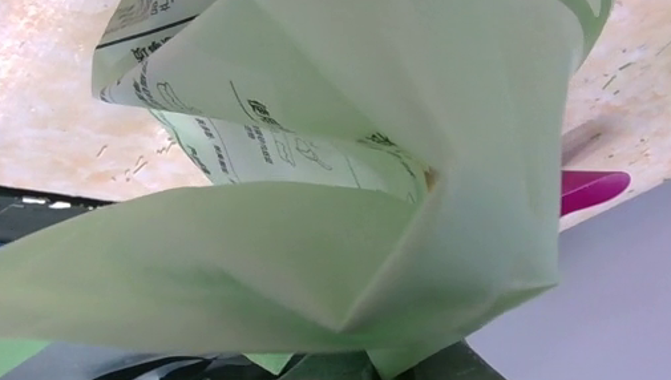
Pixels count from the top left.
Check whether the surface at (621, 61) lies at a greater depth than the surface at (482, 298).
yes
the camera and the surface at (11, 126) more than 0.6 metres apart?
no
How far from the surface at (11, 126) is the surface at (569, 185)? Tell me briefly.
I'd say 0.432 metres.
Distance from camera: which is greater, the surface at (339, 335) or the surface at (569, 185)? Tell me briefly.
The surface at (569, 185), I'd say.
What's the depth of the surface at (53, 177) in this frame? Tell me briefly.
Somewhere near 0.364 metres.
